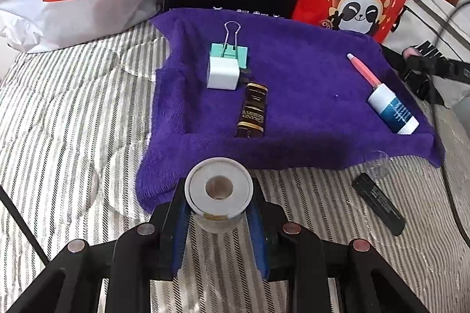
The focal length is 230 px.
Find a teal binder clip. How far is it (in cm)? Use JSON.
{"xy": [226, 51], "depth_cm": 25.3}
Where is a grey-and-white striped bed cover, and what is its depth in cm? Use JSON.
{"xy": [64, 134], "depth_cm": 18.2}
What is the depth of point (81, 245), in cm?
6.4
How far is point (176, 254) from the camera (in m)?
0.07
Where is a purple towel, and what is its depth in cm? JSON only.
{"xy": [321, 121], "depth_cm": 23.4}
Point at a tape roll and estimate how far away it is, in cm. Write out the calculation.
Location: (218, 186)
Edges: (186, 178), (245, 208)
Apparent span = √((245 - 186)² + (208 - 178)²) = 66 px
Actual span ≈ 2.8 cm
Distance from the camera = focal length · actual span / apparent span = 230 · 2.8 / 66 = 9.8 cm
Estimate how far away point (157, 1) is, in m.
0.30
